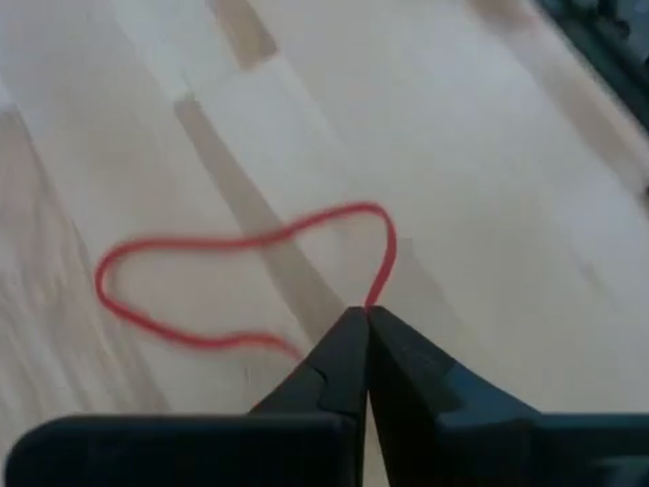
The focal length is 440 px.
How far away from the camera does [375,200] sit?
0.145 meters

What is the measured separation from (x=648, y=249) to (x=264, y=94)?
142 millimetres

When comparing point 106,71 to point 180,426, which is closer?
point 180,426

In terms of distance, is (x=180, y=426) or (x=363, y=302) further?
(x=363, y=302)

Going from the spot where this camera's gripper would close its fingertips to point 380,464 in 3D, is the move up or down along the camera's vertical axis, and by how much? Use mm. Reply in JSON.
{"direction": "down", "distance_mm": 43}

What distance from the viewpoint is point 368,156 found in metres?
0.149

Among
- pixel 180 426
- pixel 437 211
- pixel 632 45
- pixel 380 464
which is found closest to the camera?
pixel 180 426

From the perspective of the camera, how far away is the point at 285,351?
0.130 m

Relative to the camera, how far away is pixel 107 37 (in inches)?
6.08

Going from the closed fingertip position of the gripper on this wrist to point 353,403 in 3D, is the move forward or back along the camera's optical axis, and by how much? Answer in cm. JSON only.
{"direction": "back", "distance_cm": 4.9}

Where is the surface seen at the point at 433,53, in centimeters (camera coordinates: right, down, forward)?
(4.0, -7.0, 16.2)

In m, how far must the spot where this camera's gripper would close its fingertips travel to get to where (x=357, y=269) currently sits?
0.031

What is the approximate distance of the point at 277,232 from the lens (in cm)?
14.0

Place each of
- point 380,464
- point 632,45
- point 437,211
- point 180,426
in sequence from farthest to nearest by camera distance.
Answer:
1. point 632,45
2. point 437,211
3. point 380,464
4. point 180,426

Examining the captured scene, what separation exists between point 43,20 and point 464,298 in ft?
0.567

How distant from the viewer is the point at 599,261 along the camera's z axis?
0.144 metres

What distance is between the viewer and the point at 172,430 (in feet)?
0.113

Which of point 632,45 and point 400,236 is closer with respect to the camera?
point 400,236

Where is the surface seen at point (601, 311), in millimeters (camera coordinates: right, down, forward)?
(90, 22, 140)

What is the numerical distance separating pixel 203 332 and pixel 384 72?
0.109 m

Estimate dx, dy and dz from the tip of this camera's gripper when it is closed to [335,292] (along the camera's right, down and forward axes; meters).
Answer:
(-0.008, -0.005, 0.026)

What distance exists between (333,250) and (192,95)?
7.2cm

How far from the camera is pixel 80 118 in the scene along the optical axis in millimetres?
146

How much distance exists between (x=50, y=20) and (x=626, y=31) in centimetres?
21.4

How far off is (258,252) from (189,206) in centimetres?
2.7

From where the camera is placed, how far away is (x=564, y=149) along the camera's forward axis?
155 millimetres

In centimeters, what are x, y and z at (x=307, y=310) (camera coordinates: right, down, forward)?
(-0.5, 2.0, 13.4)
